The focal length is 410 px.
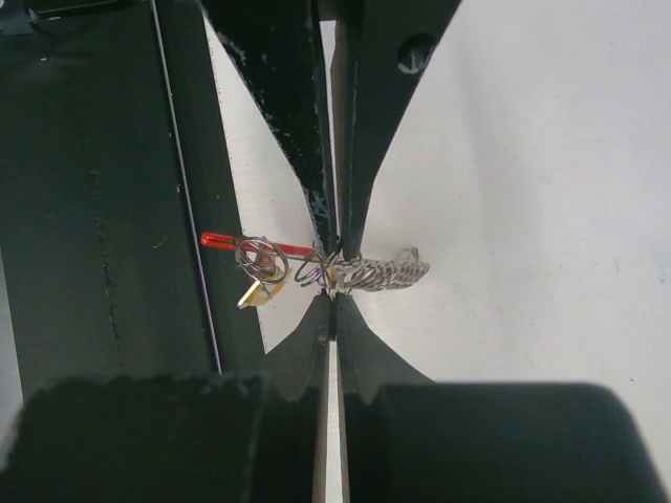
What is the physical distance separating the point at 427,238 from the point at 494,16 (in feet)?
0.595

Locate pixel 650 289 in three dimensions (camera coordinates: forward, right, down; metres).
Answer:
(0.304, 0.236, 0.025)

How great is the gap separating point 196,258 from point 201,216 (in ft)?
0.101

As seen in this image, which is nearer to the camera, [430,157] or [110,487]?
[110,487]

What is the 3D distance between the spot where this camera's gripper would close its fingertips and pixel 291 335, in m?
0.047

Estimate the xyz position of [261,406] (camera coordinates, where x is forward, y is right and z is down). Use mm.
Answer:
(34, -6, 12)

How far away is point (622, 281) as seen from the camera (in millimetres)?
303

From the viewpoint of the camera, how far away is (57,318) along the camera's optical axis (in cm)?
28.1

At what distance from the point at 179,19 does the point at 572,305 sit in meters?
0.364

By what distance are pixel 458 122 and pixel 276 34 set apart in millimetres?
255

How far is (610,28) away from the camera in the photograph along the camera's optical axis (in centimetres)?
31.6

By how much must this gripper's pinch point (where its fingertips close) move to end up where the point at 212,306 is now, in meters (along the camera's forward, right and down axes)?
(0.144, -0.088, 0.018)

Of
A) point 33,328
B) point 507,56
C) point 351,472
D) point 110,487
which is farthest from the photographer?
point 507,56

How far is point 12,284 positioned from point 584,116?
436 mm

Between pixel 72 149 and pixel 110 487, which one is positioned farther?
pixel 72 149

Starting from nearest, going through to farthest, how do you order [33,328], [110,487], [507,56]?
[110,487], [33,328], [507,56]

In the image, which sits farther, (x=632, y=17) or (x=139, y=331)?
(x=632, y=17)

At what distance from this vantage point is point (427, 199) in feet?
0.988

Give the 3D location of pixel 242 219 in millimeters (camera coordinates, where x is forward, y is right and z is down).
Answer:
(296, -68, -27)

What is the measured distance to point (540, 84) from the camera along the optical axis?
0.310 metres

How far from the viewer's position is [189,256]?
29.1 cm

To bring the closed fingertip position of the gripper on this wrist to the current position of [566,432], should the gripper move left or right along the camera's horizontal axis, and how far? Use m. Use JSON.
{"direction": "right", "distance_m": 0.019}

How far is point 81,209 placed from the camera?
28.7 centimetres

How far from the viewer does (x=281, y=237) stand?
0.295 metres

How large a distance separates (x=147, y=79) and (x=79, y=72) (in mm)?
48

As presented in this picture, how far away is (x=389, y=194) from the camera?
0.300m

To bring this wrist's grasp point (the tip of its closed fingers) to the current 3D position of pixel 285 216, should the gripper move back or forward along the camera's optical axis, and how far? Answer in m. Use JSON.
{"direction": "forward", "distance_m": 0.147}
